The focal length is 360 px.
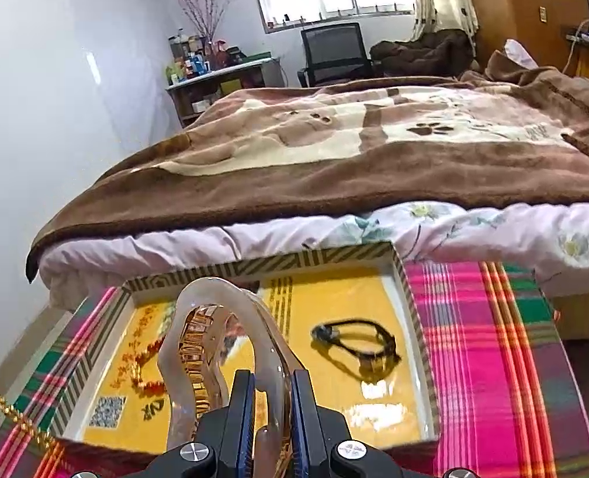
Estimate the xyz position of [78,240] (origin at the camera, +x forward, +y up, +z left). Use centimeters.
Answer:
(70.1, 1.2, 47.8)

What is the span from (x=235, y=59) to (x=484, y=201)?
2378 mm

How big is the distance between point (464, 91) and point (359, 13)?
1367 mm

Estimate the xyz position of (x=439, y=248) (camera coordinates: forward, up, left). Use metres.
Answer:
(0.516, -0.009, -0.219)

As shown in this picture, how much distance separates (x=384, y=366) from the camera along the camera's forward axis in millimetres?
280

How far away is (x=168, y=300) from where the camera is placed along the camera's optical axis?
1.376 feet

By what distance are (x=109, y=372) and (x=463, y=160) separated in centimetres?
80.0

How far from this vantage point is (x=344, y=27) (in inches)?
88.82

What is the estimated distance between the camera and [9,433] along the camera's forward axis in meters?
0.27

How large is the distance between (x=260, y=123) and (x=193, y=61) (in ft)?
5.37

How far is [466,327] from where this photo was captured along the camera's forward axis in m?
0.30

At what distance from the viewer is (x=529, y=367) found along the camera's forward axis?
0.24 meters

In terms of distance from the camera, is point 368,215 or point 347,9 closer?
point 368,215

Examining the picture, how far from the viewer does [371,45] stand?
7.575ft

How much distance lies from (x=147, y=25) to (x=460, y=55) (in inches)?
83.73

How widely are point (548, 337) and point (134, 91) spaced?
2.37 m

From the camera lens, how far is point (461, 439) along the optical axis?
211 mm

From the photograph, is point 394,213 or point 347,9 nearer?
point 394,213

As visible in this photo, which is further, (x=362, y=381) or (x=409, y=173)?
(x=409, y=173)

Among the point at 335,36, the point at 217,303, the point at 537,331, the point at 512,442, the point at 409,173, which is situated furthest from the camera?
the point at 335,36

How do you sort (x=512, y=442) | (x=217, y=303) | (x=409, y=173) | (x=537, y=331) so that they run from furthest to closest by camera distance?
(x=409, y=173) → (x=537, y=331) → (x=512, y=442) → (x=217, y=303)

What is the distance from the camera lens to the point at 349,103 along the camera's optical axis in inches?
55.82

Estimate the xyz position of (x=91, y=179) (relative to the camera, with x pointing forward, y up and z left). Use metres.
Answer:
(1.649, 0.344, 1.042)
